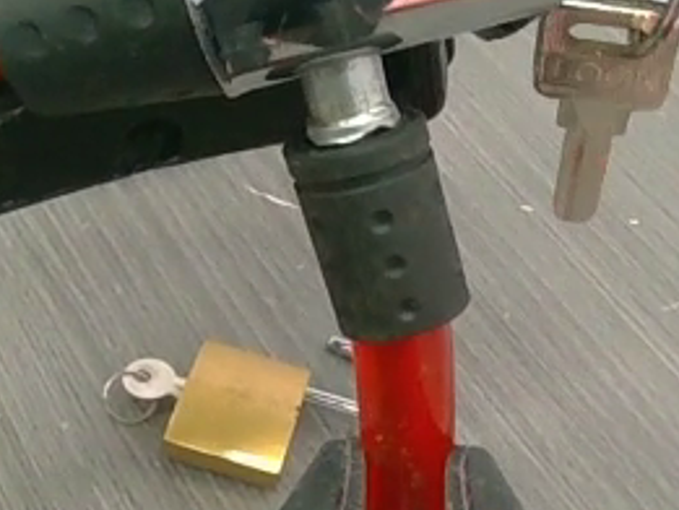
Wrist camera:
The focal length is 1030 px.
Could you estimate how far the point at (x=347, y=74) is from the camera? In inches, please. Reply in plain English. Seen from the camera, the point at (x=347, y=74) lies at a depth of 4.7 inches.
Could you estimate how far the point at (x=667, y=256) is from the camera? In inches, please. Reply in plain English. Seen from the camera, the point at (x=667, y=256) lies at a depth of 19.1 inches.
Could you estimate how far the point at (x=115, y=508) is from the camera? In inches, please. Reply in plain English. Seen from the camera, the point at (x=115, y=508) lies at a depth of 12.7 inches.
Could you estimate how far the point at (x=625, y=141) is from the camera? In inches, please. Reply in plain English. Seen from the camera, the point at (x=625, y=141) lies at a depth of 21.6 inches.
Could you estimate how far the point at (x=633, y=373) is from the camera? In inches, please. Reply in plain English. Seen from the camera, the point at (x=633, y=373) lies at a depth of 16.5 inches.
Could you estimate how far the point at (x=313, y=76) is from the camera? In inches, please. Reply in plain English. Seen from the camera, the point at (x=313, y=76) lies at a depth of 4.7 inches.
